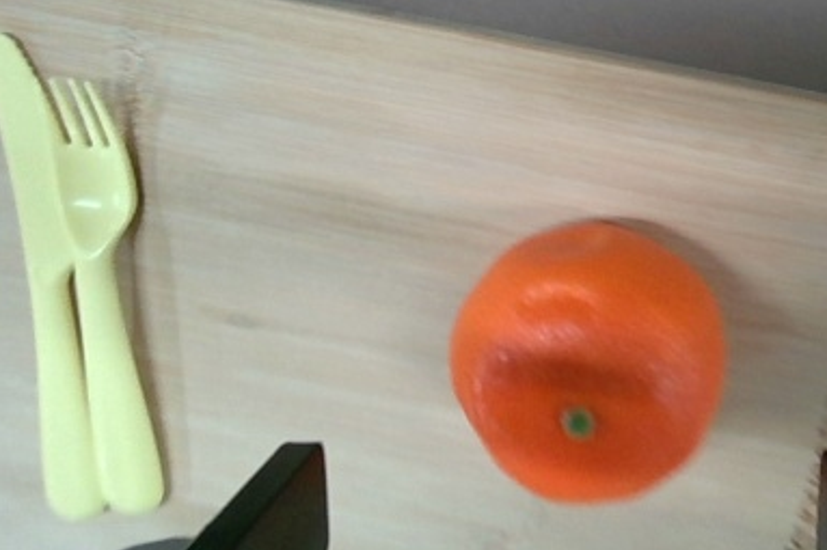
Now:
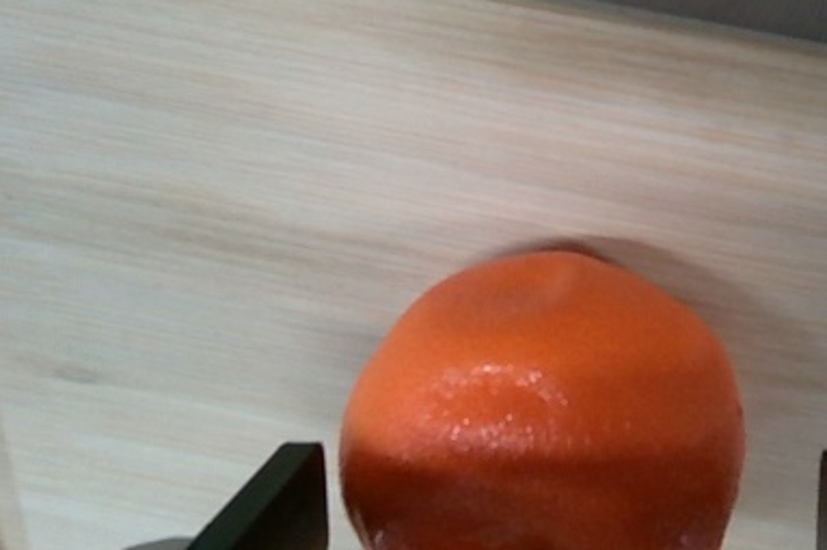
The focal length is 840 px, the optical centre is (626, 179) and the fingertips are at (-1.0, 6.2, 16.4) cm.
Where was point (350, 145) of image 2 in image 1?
[454, 152]
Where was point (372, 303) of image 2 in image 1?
[462, 266]
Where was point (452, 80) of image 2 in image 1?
[527, 107]
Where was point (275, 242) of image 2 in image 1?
[395, 221]
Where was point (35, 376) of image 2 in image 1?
[211, 322]
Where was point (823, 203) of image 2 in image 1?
[781, 194]
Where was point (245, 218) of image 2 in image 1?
[375, 204]
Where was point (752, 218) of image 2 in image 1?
[732, 205]
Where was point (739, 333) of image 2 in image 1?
[723, 288]
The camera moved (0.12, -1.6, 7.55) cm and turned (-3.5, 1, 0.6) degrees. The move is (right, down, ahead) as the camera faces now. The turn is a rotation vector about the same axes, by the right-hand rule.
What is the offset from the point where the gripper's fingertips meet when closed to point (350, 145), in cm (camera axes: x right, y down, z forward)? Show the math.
Match in image 1: (454, 152)
Lens distortion: small
Without the rotation = (454, 152) rotated by (3.5, -1, -0.6) degrees = (437, 102)
Disparity in x = 437 - 350 = 87 px
Pixels from centre = 437 - 626 = -189 px
Depth = (focal length * move right - pixels from centre * move ahead) / disparity = (840 * 0.12 - (-189) * 7.55) / 87 = (100.8 - (-1426.95)) / 87 = 1527.75 / 87 = 17.6 cm
Right of the camera = (x - centre x) * depth / focal length = (350 - 626) * 17.6 / 840 = -5.8 cm
Down from the camera = (y - centre y) * depth / focal length = (145 - 179) * 17.6 / 840 = -0.7 cm
From the fingertips = (right, down, depth) - fingertips = (-5.8, -0.7, 17.6) - (-1.0, 6.2, 16.4) = (-4.8, -6.9, 1.2) cm
Would closing now pinch that exact spot? no
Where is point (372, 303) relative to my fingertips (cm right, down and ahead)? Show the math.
Match in image 1: (462, 266)
Lens distortion: small
Without the rotation = (462, 266) rotated by (3.5, -1, -0.6) degrees = (448, 216)
Disparity in y = 216 - 303 = -87 px
Pixels from centre = 216 - 179 = 37 px
Depth = (focal length * move down - pixels from centre * move ahead) / disparity = (840 * (-1.6) - 37 * 7.55) / (-87) = (-1344 - 279.35) / (-87) = -1623.35 / (-87) = 18.7 cm
Right of the camera = (x - centre x) * depth / focal length = (372 - 626) * 18.7 / 840 = -5.7 cm
Down from the camera = (y - centre y) * depth / focal length = (303 - 179) * 18.7 / 840 = 2.8 cm
From the fingertips = (right, down, depth) - fingertips = (-5.7, 2.8, 18.7) - (-1.0, 6.2, 16.4) = (-4.7, -3.4, 2.3) cm
Would closing now pinch that exact spot? no
